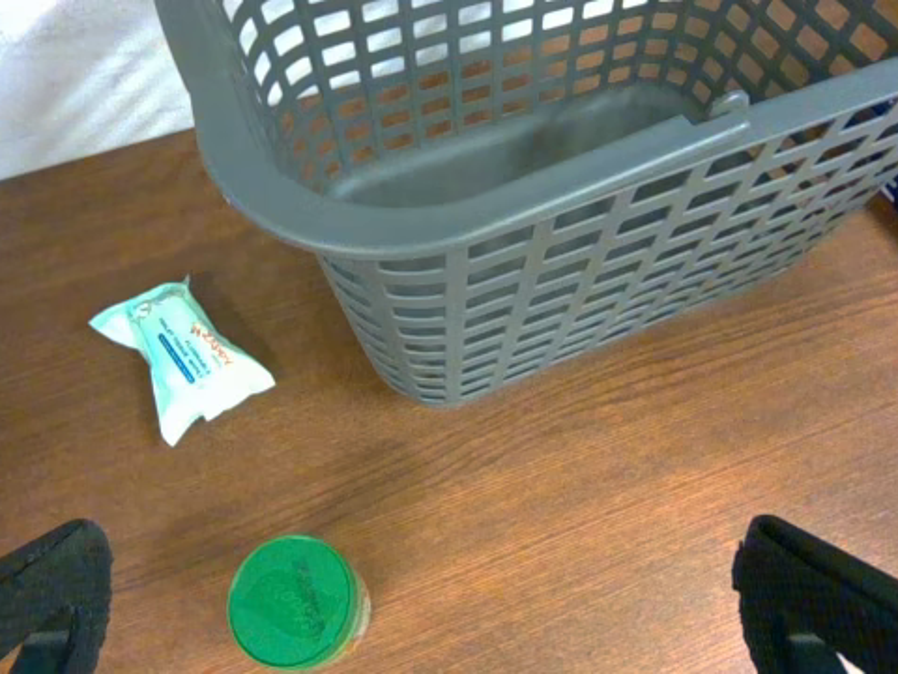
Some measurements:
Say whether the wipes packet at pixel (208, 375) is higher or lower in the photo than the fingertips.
The wipes packet at pixel (208, 375) is higher in the photo.

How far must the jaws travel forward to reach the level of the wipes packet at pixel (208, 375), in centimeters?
31.2 centimeters or so.

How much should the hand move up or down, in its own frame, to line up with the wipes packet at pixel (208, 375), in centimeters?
It's 14.6 centimeters down in the gripper's frame.

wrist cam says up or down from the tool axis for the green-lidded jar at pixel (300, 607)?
Down in the wrist-cam view.

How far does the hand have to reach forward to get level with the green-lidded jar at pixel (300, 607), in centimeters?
It's 15.0 centimeters.

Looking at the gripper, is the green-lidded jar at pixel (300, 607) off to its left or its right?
Left!

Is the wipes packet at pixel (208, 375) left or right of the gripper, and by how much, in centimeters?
Estimate: 17.1 centimeters left.

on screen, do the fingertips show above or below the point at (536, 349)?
The fingertips appear below the point at (536, 349) in the picture.

